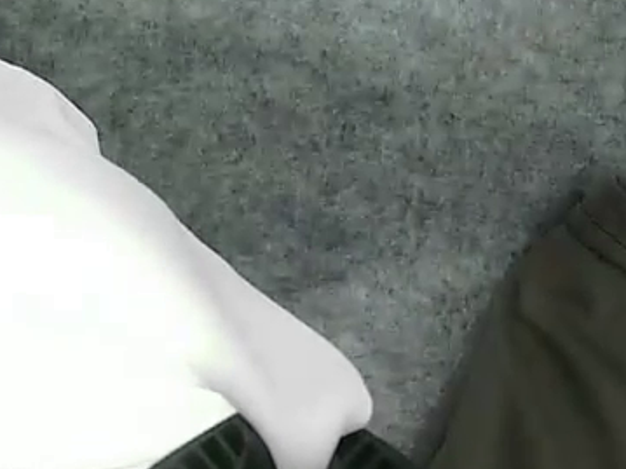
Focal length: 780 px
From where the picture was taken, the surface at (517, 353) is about 24.8 cm away.
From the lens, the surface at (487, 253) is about 26.0 cm away.
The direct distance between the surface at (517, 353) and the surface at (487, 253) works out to 3.5 cm.
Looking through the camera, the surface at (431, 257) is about 25.8 cm away.
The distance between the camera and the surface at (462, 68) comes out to 25.9 cm.
